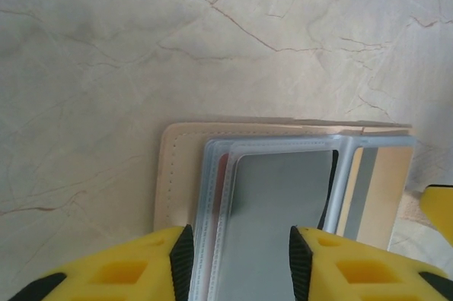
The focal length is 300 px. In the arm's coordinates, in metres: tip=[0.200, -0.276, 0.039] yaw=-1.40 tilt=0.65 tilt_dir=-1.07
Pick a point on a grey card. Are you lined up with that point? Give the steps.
Grey card: pixel (278, 205)
Going straight down, the gripper lands at: (211, 216)
Gap right in the image ≈ 0.031 m
Gap up in the image ≈ -0.004 m
Image right, in the arm's axes = (cos(yaw), sin(yaw)) = (cos(-1.40), sin(-1.40)) = (0.170, -0.985)
Image up, in the arm's axes = (-sin(yaw), cos(yaw)) = (0.985, 0.170)
Move = gap right × image right + gap up × image up = 0.031 × (0.170, -0.985) + (-0.004) × (0.985, 0.170) = (0.001, -0.031) m
Goal = tip + move = (0.200, -0.276) + (0.001, -0.031) = (0.201, -0.307) m
Distance to move = √(0.001² + (-0.031)²) = 0.031 m
Lined up (within 0.02 m)? 0.031 ≥ 0.02, so no
